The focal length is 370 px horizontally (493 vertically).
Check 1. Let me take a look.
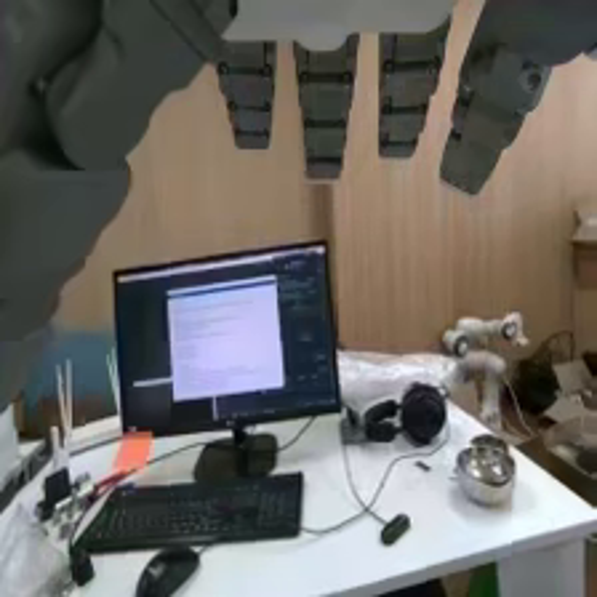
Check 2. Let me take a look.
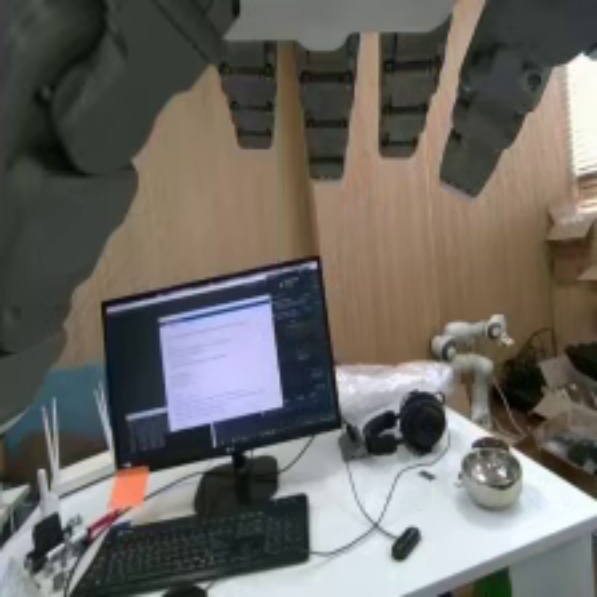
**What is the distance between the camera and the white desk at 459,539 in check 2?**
approx. 642mm

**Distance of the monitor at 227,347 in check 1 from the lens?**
approx. 913mm

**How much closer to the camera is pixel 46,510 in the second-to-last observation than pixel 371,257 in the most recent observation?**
1776mm

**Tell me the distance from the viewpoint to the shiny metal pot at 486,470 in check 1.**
approx. 716mm

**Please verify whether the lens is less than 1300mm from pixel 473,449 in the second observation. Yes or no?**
yes

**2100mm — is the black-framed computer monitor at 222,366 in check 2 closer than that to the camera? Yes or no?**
yes

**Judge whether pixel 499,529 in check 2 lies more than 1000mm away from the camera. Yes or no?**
no

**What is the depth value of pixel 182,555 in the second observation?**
approx. 708mm

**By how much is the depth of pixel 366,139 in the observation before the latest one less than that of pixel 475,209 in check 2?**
397mm

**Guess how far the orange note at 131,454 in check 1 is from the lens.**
approx. 865mm

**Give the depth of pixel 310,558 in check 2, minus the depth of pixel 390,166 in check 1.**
-1879mm

